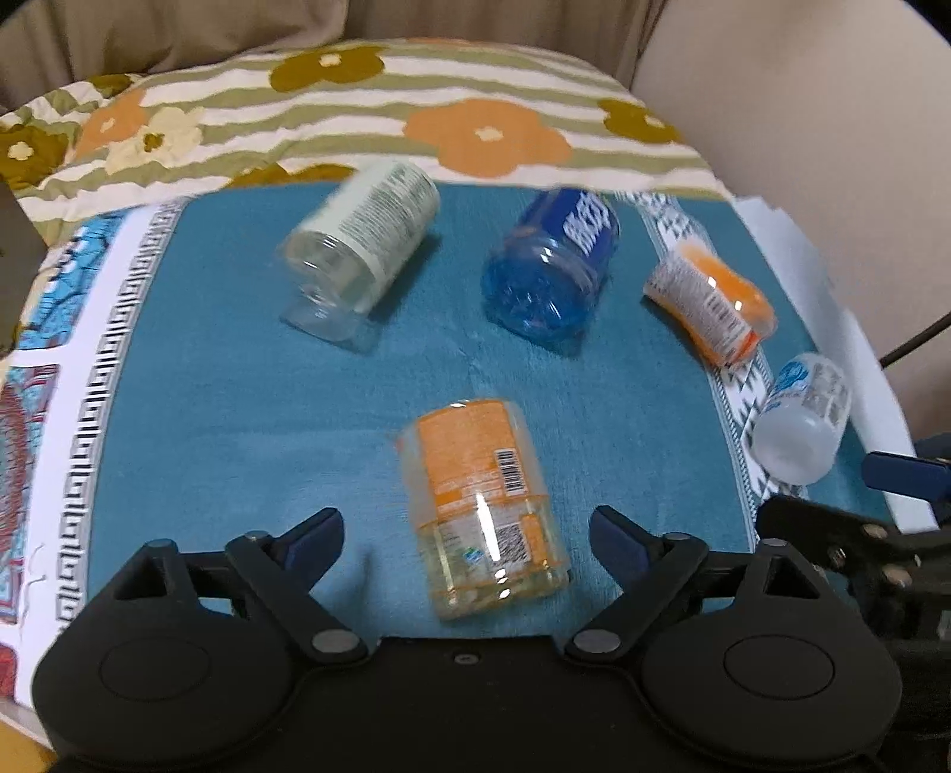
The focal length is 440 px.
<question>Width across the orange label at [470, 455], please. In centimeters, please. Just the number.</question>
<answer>3.6</answer>
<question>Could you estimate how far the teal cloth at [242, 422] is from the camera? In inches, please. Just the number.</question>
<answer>8.7</answer>
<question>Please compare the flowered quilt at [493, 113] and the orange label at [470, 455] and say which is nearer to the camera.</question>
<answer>orange label</answer>
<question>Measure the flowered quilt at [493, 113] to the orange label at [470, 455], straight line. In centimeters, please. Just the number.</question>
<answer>79.3</answer>
